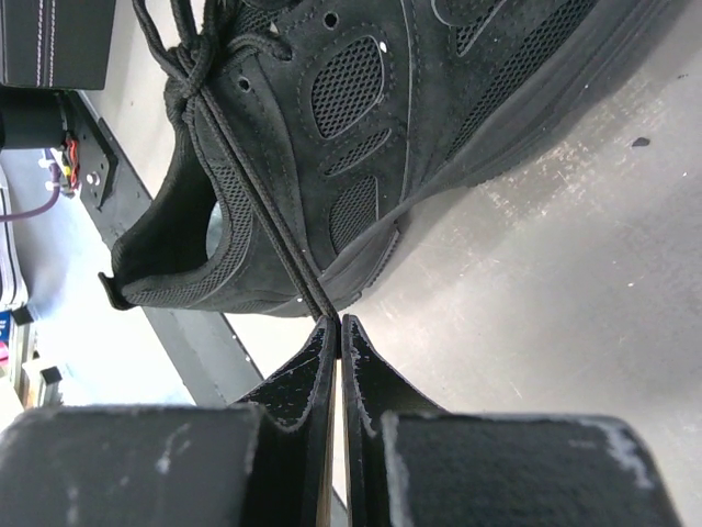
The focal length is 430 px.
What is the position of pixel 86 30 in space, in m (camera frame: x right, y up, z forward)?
(-0.214, 0.191, 0.344)

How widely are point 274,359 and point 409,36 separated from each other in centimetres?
26.3

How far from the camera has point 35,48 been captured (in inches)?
13.01

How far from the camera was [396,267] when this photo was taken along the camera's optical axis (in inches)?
9.26

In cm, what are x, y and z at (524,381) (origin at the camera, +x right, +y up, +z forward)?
(8.3, -5.4, 20.3)

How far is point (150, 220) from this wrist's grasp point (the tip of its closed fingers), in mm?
86

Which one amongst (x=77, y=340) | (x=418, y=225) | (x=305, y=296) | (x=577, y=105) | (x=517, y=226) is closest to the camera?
(x=305, y=296)

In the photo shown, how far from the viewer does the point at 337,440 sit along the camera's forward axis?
94 millimetres

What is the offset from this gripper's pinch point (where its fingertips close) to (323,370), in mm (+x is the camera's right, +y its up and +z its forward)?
(-2, -3, -54)

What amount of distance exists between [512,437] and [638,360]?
17.4 centimetres

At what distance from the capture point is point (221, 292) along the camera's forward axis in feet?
0.583

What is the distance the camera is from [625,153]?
0.512 ft

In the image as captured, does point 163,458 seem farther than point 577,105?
No

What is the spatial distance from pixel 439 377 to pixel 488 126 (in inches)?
5.66

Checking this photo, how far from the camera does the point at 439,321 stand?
0.226 m

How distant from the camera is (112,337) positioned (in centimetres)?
53.2

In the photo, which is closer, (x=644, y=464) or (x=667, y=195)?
(x=644, y=464)

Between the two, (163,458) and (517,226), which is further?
(517,226)

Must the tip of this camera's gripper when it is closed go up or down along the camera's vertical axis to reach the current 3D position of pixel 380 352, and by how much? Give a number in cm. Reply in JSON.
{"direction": "down", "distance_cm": 3.1}

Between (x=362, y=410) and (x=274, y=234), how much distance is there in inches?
3.06

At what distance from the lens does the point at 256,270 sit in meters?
0.170

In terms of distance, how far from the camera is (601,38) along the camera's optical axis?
0.128 meters

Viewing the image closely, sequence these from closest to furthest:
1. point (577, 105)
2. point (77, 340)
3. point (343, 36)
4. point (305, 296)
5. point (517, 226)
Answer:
point (343, 36) → point (305, 296) → point (577, 105) → point (517, 226) → point (77, 340)

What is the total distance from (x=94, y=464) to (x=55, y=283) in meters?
0.731

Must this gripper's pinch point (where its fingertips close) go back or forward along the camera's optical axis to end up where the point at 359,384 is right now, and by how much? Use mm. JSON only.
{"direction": "back", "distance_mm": 61}

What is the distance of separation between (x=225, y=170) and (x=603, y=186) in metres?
0.139

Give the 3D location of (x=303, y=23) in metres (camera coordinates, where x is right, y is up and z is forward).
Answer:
(-0.013, 0.066, 0.116)
